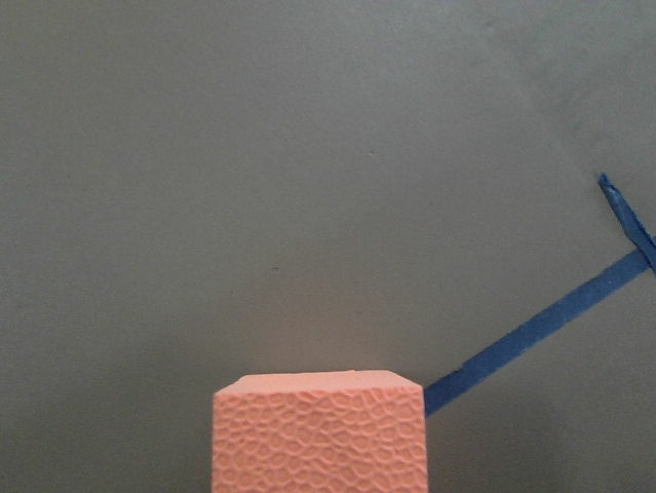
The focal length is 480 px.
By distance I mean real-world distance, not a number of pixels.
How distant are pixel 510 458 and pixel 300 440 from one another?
0.327ft

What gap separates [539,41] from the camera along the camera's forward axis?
0.23 meters

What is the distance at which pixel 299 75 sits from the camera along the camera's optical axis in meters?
0.23

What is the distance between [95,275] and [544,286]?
19.5 cm

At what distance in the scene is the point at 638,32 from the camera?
0.757 ft

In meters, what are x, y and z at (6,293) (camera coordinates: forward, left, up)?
(0.207, 0.139, -0.020)

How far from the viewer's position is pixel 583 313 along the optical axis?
204 millimetres

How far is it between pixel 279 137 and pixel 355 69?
49 mm

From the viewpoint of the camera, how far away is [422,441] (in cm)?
14.3

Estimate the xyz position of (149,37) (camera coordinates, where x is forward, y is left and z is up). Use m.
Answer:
(0.231, 0.086, 0.101)

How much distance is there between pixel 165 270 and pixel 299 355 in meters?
0.07

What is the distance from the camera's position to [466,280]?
0.21 metres

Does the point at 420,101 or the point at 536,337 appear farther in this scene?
the point at 420,101

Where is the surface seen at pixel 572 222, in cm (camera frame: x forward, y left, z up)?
(21.2, -10.9, 1.1)

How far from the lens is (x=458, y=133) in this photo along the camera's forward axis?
8.68 inches

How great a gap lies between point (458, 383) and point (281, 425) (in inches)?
3.45

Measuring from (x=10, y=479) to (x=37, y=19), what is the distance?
210 mm

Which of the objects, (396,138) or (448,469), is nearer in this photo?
(448,469)

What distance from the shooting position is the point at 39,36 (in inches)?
9.09

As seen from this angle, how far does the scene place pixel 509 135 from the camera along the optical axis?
22.0 cm
